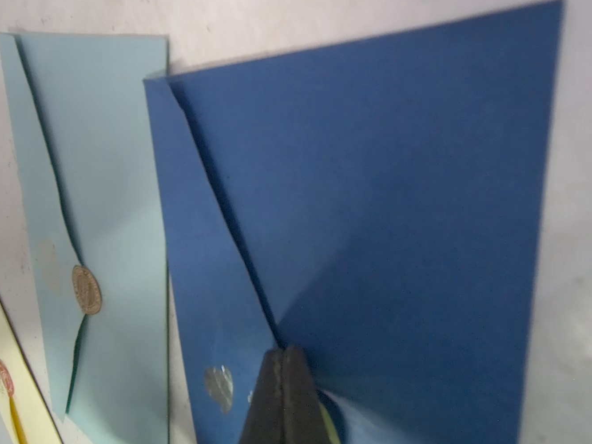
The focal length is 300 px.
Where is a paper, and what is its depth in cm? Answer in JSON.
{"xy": [371, 148], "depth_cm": 7.4}
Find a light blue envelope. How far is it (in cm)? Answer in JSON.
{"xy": [77, 107], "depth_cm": 12.9}
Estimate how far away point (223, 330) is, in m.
0.112
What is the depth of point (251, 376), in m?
0.110
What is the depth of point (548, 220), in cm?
6.2
